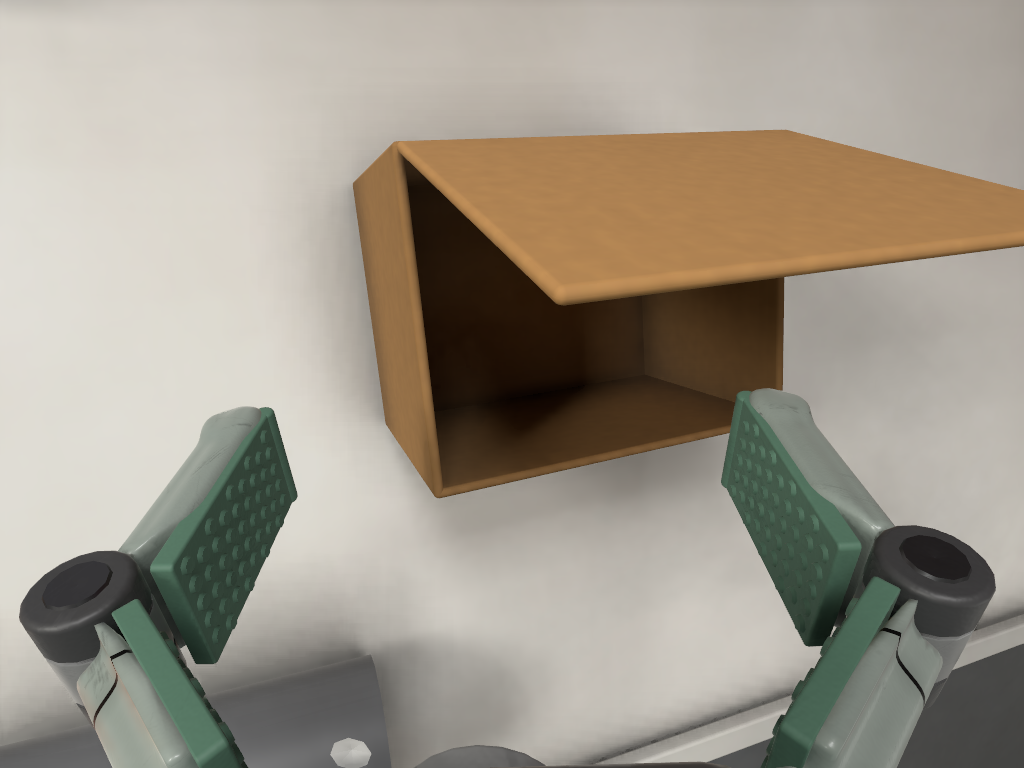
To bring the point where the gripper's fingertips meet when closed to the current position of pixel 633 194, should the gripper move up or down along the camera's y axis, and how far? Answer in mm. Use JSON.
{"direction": "up", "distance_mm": 51}

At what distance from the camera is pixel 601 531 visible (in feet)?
1.029

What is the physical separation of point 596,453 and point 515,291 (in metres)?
0.098

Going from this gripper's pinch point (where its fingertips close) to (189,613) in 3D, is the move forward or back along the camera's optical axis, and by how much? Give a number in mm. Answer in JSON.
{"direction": "back", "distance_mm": 38}

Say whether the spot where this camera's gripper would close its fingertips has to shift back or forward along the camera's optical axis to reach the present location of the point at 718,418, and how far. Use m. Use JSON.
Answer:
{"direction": "forward", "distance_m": 0.089}

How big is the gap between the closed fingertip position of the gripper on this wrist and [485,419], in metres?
0.114

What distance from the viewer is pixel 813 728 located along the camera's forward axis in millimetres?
69

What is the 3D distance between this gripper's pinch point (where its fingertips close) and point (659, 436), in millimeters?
91

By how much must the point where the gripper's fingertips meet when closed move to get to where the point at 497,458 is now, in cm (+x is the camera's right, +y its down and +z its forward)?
(-0.4, 1.2, 6.8)

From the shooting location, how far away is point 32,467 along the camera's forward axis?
22.1 centimetres

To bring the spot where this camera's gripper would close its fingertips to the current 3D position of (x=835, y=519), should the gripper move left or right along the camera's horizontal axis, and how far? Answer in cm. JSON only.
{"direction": "right", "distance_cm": 5.1}

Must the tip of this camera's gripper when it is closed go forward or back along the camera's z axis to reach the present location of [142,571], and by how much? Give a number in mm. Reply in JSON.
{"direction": "back", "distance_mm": 39}

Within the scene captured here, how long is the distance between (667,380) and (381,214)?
0.155 meters

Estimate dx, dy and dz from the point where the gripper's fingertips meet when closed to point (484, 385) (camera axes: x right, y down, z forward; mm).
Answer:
(-11, -12, 138)

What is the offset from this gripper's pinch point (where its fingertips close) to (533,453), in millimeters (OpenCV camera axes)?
(8, 10, 69)

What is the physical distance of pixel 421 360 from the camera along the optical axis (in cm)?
17.2

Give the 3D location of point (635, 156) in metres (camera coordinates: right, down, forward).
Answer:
(0.031, -0.057, 0.154)

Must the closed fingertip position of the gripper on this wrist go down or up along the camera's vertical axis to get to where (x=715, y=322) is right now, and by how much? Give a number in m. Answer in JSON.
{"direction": "up", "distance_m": 0.037}

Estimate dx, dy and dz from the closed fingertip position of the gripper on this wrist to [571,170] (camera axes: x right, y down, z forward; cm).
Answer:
(1.5, -6.1, 0.2)

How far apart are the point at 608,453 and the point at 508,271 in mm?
103
